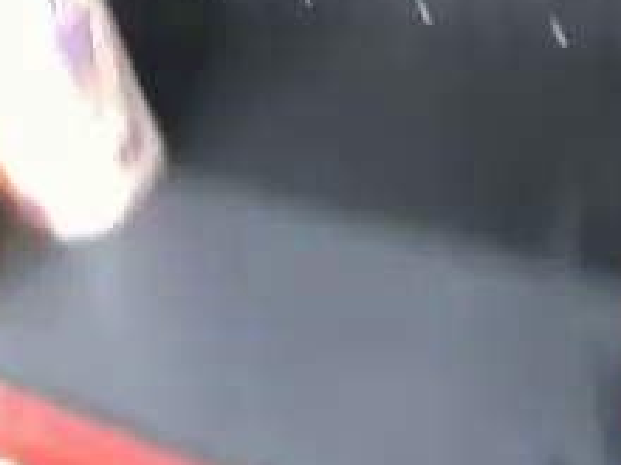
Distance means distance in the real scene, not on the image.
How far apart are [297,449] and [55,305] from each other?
0.445 ft

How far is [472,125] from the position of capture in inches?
18.41

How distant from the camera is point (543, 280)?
0.40 metres

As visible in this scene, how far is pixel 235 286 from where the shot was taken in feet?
1.34

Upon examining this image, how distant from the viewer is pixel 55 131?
0.40 meters

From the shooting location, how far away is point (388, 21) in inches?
21.12

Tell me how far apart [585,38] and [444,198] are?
138 mm

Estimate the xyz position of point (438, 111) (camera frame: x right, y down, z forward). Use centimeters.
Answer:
(6.4, -6.2, 47.9)

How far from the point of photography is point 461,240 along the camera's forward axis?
41.5cm

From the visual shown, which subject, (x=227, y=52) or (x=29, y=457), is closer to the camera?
(x=29, y=457)

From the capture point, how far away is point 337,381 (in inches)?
14.54

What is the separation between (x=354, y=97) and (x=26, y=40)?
185mm

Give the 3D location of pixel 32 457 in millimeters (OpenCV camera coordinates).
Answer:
(-115, 93, 376)

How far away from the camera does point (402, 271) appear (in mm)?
406

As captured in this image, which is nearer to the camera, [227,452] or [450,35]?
[227,452]

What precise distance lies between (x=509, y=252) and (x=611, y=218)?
0.05 metres

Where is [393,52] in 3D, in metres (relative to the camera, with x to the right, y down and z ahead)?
(0.044, -0.100, 0.517)

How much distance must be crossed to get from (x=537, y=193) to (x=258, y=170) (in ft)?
0.44

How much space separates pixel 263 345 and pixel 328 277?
1.74 inches

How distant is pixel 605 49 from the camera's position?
0.50 m
